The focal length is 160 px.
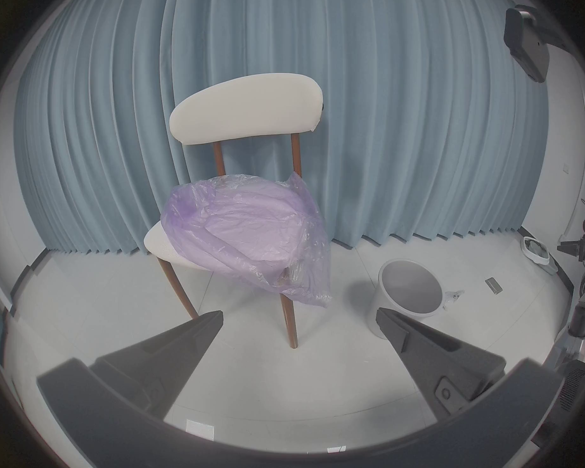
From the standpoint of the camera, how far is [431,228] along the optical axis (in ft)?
2.835

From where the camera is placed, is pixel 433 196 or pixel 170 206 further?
pixel 433 196

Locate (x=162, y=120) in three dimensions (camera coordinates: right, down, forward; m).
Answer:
(-0.556, -0.478, 0.492)

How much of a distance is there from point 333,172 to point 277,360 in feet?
2.477

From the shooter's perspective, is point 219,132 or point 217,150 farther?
point 217,150

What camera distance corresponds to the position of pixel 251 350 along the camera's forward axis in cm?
50.5

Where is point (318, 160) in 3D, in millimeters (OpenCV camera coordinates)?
(104, -301, 632)

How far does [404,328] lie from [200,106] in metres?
0.631

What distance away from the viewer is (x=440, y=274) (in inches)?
27.37

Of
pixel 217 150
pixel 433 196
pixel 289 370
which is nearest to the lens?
pixel 289 370

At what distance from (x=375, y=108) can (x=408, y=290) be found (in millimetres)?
699

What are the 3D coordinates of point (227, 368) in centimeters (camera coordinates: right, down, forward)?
(-22.7, 46.1, 44.8)

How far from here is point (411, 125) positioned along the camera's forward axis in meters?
0.510

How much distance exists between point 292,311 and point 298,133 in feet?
1.730

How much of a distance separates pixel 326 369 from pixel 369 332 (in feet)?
0.696

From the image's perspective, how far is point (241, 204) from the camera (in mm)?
415

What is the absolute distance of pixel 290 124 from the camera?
1.359ft

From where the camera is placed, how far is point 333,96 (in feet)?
1.525

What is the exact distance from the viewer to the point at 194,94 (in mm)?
360

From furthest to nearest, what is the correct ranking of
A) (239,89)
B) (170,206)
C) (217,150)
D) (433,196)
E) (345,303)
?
1. (433,196)
2. (345,303)
3. (217,150)
4. (239,89)
5. (170,206)

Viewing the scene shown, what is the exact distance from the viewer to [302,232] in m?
0.320

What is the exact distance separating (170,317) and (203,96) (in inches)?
33.47
